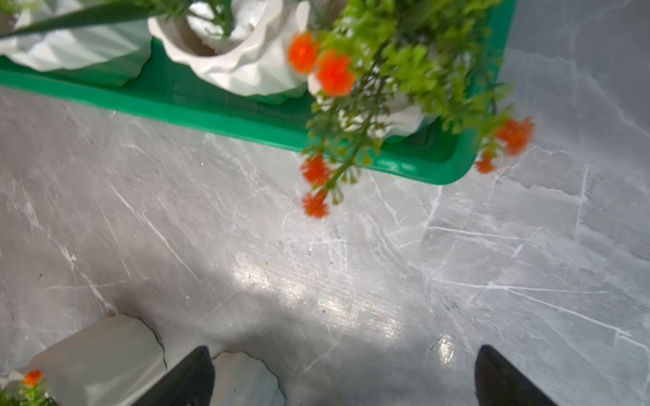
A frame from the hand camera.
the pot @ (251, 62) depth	0.156m
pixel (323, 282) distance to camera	0.241m
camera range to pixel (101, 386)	0.241m
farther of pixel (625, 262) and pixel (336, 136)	Pixel (625, 262)
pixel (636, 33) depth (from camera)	0.164m
